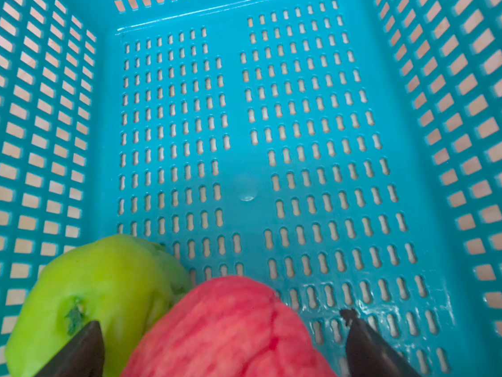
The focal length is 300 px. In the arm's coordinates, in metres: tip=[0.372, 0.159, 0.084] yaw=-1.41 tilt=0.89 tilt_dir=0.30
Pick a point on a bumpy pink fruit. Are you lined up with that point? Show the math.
Bumpy pink fruit: pixel (231, 364)
Going straight down, the gripper lands at: (219, 335)
Gap right in the picture ≈ 0.006 m
Gap up in the picture ≈ -0.004 m
Picture right, in the arm's axes = (cos(yaw), sin(yaw)) = (cos(-1.41), sin(-1.41)) = (0.160, -0.987)
Picture up, in the arm's axes = (-sin(yaw), cos(yaw)) = (0.987, 0.160)
Move = gap right * picture right + gap up * picture up = 0.006 * (0.160, -0.987) + (-0.004) * (0.987, 0.160) = (-0.003, -0.007) m
Goal = tip + move = (0.372, 0.159) + (-0.003, -0.007) = (0.369, 0.152) m
Length of the move = sqrt((-0.003)^2 + (-0.007)^2) = 0.008 m
Lined up (within 0.02 m)? 0.008 < 0.02, so yes
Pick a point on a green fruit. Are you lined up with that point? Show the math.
Green fruit: pixel (106, 280)
Going straight down, the gripper lands at: (219, 335)
Gap right in the picture ≈ -0.042 m
Gap up in the picture ≈ 0.016 m
Picture right, in the arm's axes = (cos(yaw), sin(yaw)) = (cos(-1.41), sin(-1.41)) = (0.160, -0.987)
Picture up, in the arm's axes = (-sin(yaw), cos(yaw)) = (0.987, 0.160)
Move = gap right * picture right + gap up * picture up = -0.042 * (0.160, -0.987) + 0.016 * (0.987, 0.160) = (0.009, 0.044) m
Goal = tip + move = (0.372, 0.159) + (0.009, 0.044) = (0.381, 0.203) m
Length of the move = sqrt(0.009^2 + 0.044^2) = 0.045 m
Lined up (within 0.02 m)? 0.045 >= 0.02, so no
